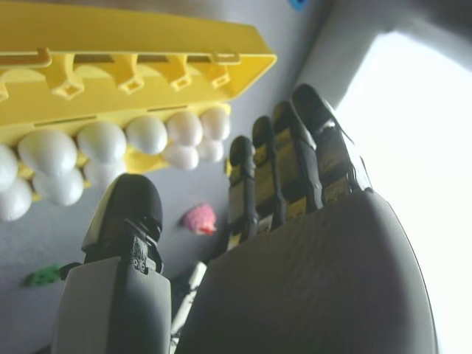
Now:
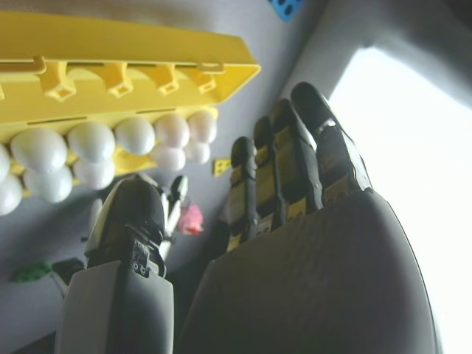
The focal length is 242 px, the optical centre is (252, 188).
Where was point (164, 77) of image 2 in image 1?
[176, 72]
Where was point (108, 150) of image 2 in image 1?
[119, 151]
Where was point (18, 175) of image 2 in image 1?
[26, 179]
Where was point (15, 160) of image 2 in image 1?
[23, 163]
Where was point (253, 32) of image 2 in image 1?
[266, 21]
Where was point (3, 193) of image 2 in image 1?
[11, 198]
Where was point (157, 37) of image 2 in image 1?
[168, 27]
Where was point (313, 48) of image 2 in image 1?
[327, 37]
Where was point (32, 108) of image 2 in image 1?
[39, 107]
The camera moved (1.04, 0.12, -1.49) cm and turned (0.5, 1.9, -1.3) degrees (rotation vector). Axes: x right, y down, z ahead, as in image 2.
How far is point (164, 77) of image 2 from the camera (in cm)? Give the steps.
Same point in image 1: (176, 72)
Lens distortion: small
Corrected for the turn = (176, 72) rotated by (-0.5, -1.9, 1.3) degrees = (170, 72)
Shift in x = 170 - 164 = 6 px, too small to triangulate
Depth: about 23.0 cm
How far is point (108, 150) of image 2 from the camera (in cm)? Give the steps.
Same point in image 1: (119, 151)
Lens distortion: small
Corrected for the turn = (119, 151) rotated by (-0.5, -1.9, 1.3) degrees = (109, 149)
Shift in x = 109 - 108 = 1 px, too small to triangulate
Depth: about 23.9 cm
